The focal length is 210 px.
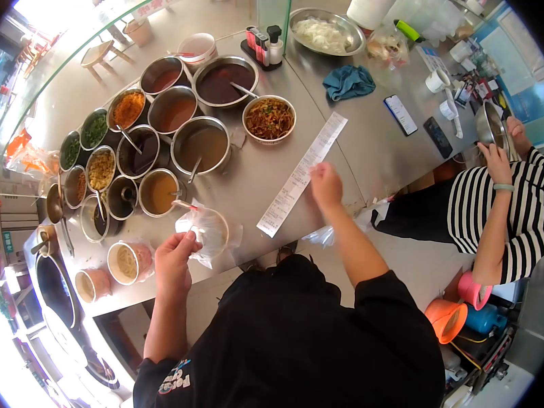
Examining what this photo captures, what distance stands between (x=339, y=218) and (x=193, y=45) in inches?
26.43

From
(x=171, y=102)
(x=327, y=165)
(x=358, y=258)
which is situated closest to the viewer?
(x=358, y=258)

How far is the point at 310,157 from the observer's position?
59.1cm

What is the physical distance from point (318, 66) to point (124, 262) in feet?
3.235

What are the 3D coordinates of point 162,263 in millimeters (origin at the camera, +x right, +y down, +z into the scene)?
(-182, 98, 307)

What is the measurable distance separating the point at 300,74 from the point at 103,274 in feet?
3.435

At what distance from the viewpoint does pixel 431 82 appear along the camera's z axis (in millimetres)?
598

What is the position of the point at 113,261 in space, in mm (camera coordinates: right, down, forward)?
(-480, 171, 487)

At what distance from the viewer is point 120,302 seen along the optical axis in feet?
1.868

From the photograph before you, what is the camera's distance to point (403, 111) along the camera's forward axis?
23.65 inches

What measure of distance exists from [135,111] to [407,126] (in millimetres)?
939

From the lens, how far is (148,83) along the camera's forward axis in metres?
0.528

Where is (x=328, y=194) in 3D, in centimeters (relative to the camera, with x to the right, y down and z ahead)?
(12.9, -2.1, 46.8)

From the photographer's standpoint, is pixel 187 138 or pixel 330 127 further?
pixel 330 127

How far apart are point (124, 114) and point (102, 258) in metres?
0.513

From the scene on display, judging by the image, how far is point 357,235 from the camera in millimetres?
405

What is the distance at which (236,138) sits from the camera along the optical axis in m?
0.569

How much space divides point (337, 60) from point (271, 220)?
703 millimetres

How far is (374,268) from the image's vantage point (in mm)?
369

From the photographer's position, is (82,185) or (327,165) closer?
(327,165)

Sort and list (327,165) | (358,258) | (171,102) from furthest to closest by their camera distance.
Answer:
(171,102) > (327,165) > (358,258)

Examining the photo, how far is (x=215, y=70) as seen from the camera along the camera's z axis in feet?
1.914
